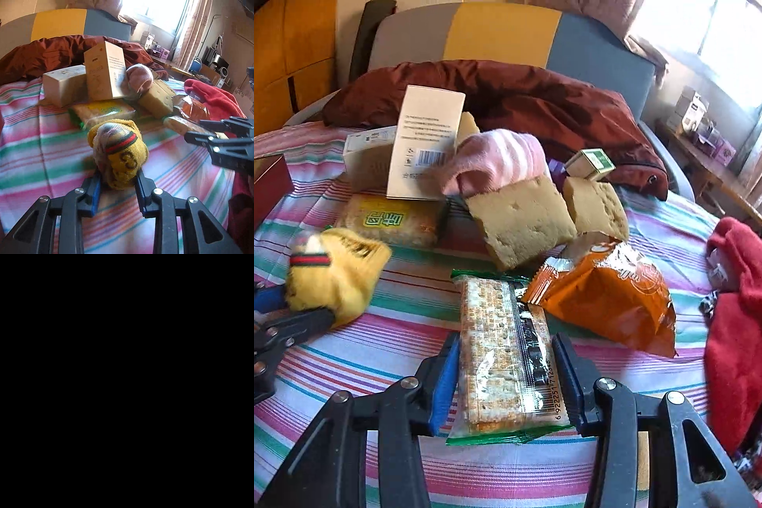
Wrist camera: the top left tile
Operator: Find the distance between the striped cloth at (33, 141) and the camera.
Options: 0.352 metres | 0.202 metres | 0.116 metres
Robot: 0.116 metres
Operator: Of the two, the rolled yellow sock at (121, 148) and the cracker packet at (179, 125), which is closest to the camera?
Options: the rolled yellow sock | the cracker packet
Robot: the rolled yellow sock
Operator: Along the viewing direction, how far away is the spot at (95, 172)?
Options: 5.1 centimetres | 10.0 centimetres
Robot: 10.0 centimetres
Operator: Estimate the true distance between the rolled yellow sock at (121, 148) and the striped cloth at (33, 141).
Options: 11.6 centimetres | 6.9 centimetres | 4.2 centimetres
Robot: 11.6 centimetres
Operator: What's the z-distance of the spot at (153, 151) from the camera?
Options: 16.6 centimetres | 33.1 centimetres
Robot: 16.6 centimetres
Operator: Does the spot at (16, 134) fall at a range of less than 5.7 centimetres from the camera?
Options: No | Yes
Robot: No
